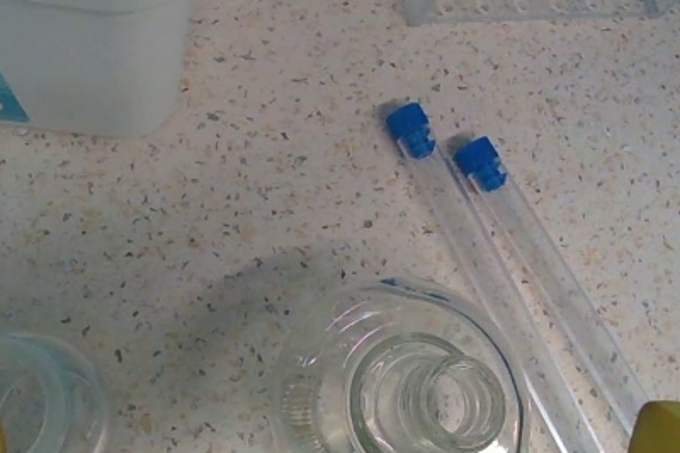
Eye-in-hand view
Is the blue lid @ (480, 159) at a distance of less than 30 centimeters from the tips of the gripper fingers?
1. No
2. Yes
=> 2. Yes
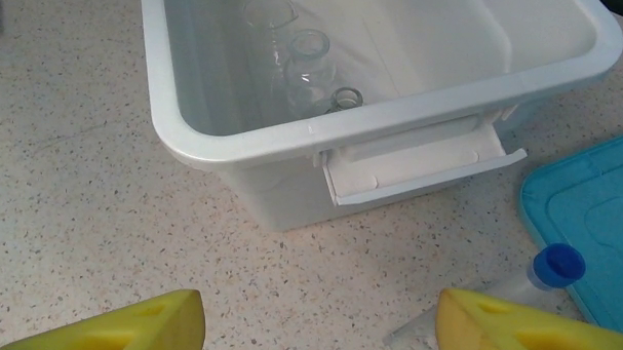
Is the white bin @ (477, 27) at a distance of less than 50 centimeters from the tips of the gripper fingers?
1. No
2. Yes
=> 2. Yes
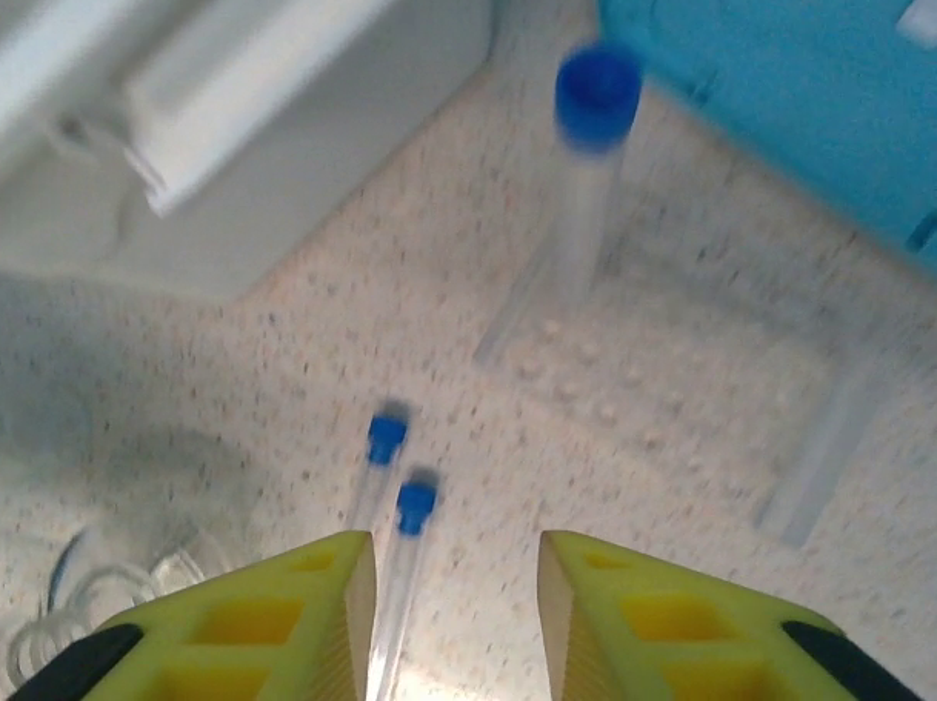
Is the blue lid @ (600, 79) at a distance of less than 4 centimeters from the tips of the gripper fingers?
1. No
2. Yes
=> 1. No
